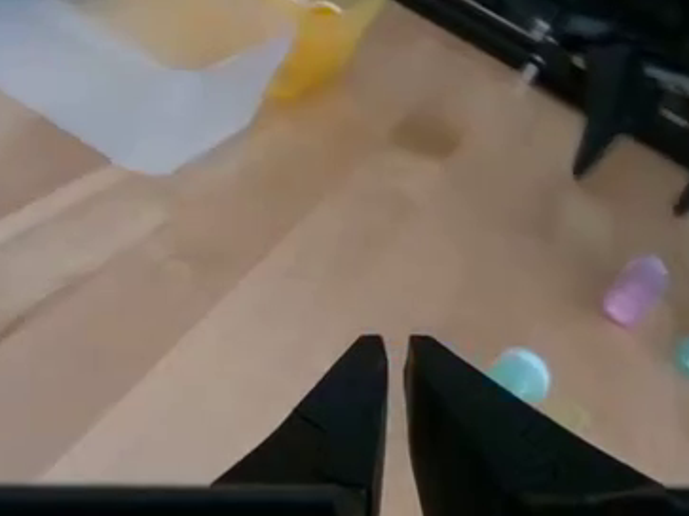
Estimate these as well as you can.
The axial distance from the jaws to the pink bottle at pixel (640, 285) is 28 cm.
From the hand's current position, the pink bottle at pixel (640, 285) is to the right.
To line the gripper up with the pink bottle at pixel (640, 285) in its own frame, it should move 19 cm to the right and 9 cm down.
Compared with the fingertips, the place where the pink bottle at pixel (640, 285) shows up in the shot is higher.
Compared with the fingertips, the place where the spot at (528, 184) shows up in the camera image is higher.
